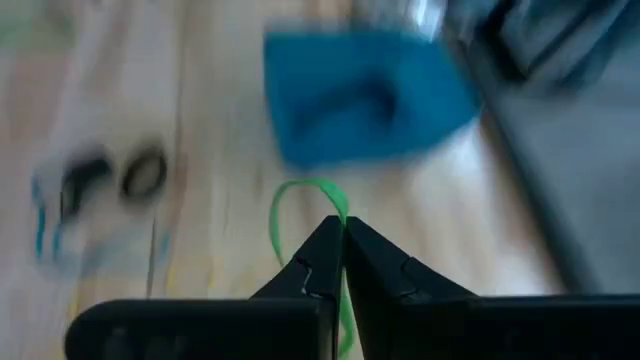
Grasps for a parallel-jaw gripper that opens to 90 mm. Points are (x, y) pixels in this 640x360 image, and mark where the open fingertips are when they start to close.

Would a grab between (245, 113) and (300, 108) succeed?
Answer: Yes

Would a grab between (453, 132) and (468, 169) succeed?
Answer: No

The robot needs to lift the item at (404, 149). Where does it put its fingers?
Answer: [[398, 133], [410, 172]]

